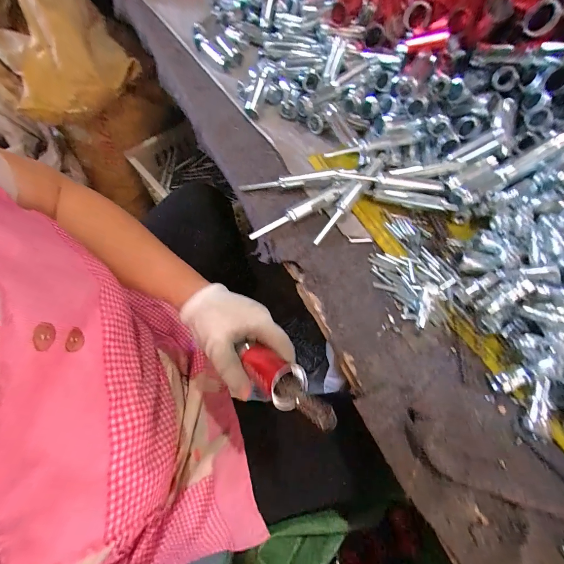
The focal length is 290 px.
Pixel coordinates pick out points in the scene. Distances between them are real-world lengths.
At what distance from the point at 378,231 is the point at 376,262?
4.5cm

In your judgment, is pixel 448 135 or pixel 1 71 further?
pixel 1 71

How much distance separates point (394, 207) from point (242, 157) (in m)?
0.235

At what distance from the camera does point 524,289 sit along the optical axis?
12.15 inches

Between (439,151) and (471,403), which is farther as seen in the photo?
(439,151)

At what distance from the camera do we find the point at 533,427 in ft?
0.903

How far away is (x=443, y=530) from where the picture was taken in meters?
0.246

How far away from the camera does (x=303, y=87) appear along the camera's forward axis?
1.528ft

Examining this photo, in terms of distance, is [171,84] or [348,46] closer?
[348,46]

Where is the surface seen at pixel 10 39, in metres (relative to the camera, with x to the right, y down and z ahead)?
(-0.589, -0.525, 0.635)

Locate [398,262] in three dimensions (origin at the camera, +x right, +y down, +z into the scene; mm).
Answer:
(142, -24, 358)

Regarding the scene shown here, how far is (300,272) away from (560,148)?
1.132 ft

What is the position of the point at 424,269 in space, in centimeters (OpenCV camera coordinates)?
(17.1, -1.4, 35.1)

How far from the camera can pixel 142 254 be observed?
309mm

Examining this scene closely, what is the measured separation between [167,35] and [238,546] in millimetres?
860

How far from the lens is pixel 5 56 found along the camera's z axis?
0.638 m

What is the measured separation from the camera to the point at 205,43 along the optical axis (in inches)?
20.34

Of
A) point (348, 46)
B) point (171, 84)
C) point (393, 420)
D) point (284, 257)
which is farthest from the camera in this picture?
point (171, 84)

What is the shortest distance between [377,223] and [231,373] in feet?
0.859

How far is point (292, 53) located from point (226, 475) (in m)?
0.620

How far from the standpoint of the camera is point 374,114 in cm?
43.8

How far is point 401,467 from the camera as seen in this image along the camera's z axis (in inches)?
10.20

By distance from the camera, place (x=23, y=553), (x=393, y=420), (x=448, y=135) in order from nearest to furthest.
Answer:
1. (x=23, y=553)
2. (x=393, y=420)
3. (x=448, y=135)
